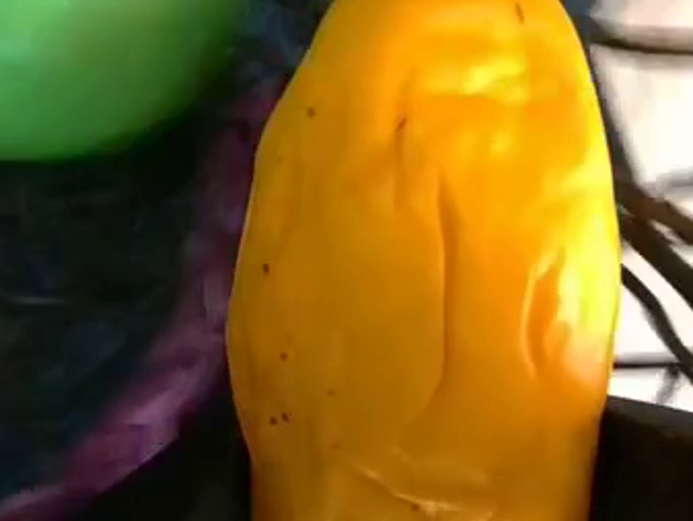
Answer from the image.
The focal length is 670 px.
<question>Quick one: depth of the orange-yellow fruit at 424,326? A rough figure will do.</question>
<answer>73 millimeters</answer>
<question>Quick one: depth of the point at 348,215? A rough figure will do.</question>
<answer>75 millimeters</answer>
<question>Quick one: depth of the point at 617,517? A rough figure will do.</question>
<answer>77 millimeters</answer>
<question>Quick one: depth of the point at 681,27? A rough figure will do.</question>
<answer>202 millimeters</answer>
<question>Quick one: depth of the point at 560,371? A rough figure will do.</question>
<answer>76 millimeters</answer>
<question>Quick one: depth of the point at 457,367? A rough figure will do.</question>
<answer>74 millimeters</answer>
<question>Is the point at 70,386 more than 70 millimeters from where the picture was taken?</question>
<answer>yes</answer>
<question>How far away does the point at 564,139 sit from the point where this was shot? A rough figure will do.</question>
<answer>78 millimeters</answer>
